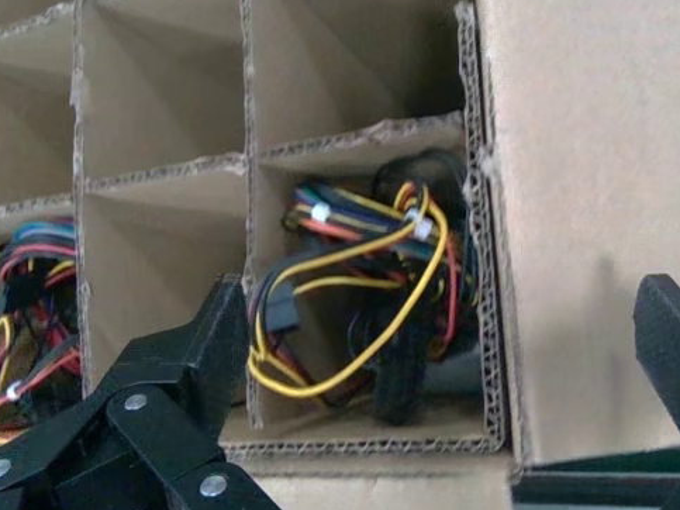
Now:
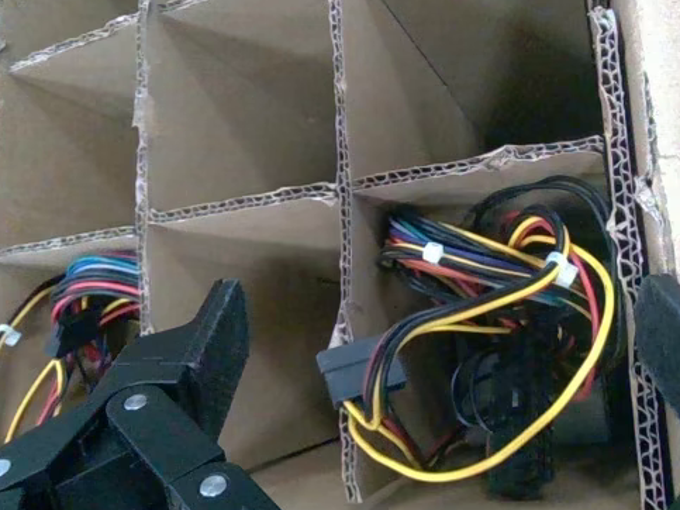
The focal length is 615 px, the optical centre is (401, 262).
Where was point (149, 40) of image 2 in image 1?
[85, 26]
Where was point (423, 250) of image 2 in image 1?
[312, 209]
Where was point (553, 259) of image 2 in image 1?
[409, 217]
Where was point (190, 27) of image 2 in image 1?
[123, 14]
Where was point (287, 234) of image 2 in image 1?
[212, 202]
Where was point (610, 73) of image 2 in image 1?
[468, 59]
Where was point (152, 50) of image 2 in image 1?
[88, 35]
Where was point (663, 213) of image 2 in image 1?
[499, 177]
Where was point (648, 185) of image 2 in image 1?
[490, 154]
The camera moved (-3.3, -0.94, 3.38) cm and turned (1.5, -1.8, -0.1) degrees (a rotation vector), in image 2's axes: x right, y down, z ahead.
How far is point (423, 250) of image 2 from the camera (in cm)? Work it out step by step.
Same point in image 1: (312, 209)
Lens distortion: small
With the camera's turn undone = (312, 209) rotated by (-1.5, 1.8, 0.1) degrees = (332, 225)
Parallax in x = 332 - 423 = -91 px
Pixels from centre = 332 - 401 = -69 px
Depth = (focal length * move right - pixels from centre * move ahead) / parallax = (615 * (-3.3) - (-69) * 3.38) / (-91) = (-2029.5 - (-233.22)) / (-91) = -1796.28 / (-91) = 19.7 cm
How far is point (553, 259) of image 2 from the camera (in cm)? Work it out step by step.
Same point in image 1: (409, 217)
Lens distortion: small
With the camera's turn undone = (409, 217) rotated by (-1.5, 1.8, 0.1) degrees = (428, 233)
Parallax in x = 428 - 553 = -125 px
Pixels from centre = 428 - 401 = 27 px
Depth = (focal length * move right - pixels from centre * move ahead) / parallax = (615 * (-3.3) - 27 * 3.38) / (-125) = (-2029.5 - 91.26) / (-125) = -2120.76 / (-125) = 17.0 cm
